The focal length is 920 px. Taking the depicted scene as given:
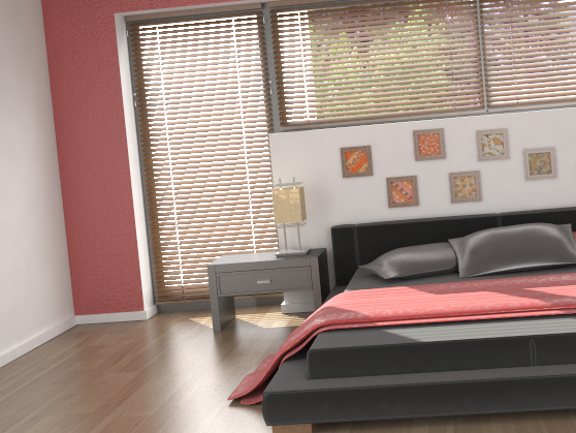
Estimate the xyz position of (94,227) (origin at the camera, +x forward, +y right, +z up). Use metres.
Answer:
(6.46, -1.33, -0.07)

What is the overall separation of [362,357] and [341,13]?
3.11 meters

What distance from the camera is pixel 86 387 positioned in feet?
15.9

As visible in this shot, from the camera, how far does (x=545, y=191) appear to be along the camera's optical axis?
5.80m

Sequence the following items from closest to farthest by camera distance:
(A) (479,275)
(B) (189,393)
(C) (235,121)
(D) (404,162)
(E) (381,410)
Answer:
(E) (381,410) < (B) (189,393) < (A) (479,275) < (D) (404,162) < (C) (235,121)

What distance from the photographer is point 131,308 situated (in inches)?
255

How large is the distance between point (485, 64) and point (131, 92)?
2468mm

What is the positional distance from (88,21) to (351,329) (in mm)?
3298

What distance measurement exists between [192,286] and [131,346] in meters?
0.99

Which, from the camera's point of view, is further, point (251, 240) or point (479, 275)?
point (251, 240)

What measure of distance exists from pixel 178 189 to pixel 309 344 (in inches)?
94.3

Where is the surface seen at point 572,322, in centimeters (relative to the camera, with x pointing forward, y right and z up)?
(378, 119, -45)

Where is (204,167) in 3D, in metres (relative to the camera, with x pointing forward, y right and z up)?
(6.52, -0.58, 0.34)

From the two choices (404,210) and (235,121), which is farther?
(235,121)

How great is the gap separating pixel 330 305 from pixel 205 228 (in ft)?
7.33

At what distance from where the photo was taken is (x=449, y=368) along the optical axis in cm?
371

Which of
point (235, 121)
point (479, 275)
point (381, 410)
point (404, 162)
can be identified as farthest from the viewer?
point (235, 121)

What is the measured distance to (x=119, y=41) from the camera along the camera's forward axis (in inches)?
249

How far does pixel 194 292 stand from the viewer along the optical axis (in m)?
6.56

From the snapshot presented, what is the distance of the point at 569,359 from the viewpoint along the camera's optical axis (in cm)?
362

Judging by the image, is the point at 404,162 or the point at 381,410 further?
the point at 404,162

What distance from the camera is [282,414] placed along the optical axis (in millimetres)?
3694

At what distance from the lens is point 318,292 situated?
5676 millimetres
